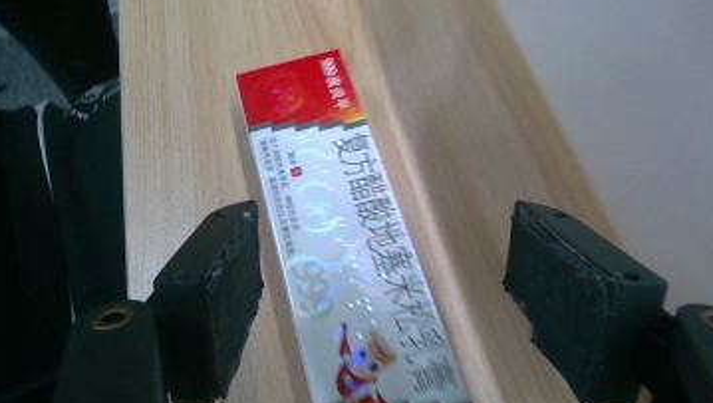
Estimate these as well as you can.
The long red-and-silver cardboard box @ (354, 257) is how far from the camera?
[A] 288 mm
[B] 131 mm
[B] 131 mm
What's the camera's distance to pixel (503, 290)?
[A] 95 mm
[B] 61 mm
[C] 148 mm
[C] 148 mm
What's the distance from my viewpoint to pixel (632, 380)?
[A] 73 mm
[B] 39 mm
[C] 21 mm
[A] 73 mm
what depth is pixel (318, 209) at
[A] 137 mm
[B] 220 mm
[A] 137 mm
